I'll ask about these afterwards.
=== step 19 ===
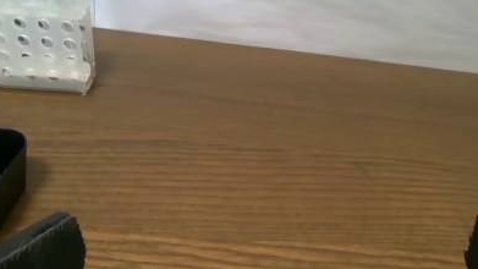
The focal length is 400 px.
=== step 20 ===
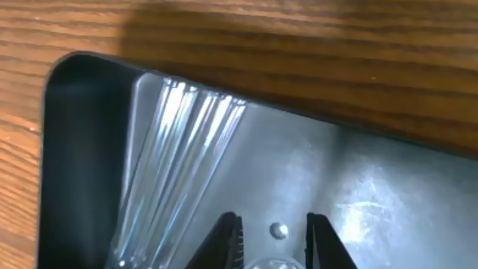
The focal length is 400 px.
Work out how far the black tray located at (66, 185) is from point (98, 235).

Approx. 3.4 centimeters

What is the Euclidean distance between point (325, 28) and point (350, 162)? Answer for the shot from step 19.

Approx. 27.9 centimeters

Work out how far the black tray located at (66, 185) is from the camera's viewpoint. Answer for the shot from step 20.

Approx. 18.1 centimeters

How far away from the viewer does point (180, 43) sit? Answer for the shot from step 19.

Approx. 60.8 centimeters

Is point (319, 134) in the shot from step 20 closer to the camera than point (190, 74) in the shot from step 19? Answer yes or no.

Yes

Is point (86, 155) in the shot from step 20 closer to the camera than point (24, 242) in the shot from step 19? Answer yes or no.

No

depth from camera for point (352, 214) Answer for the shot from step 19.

Approx. 35.3 centimeters

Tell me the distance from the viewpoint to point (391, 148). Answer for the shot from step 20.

Approx. 15.3 centimeters

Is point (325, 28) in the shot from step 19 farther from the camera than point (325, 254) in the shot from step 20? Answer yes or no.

Yes

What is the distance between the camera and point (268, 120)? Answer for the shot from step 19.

Approx. 46.4 centimeters

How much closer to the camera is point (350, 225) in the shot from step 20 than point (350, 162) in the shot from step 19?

24.7 centimeters

